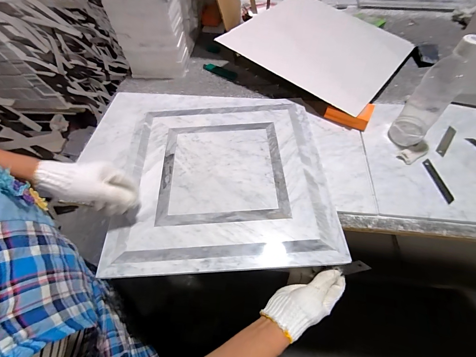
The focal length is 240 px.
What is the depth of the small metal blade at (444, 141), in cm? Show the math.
Endpoints: (453, 127), (439, 154)
Real span ≈ 6.6 cm
Span in pixels = √((453 − 439)² + (154 − 127)²) = 30 px
Depth = focal length × real span ÷ span in pixels = 240 × 6.6 ÷ 30 = 52.8 cm
